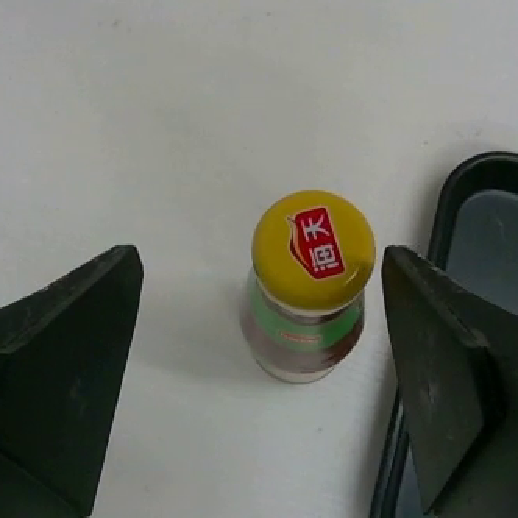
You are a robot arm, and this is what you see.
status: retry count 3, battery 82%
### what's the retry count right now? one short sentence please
the retry count is 3.

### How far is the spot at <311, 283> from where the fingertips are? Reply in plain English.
1.8 centimetres in a straight line.

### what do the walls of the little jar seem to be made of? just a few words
clear glass or plastic

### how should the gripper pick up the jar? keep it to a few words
grip the sides gently, keep it upright

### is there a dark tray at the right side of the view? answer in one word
yes

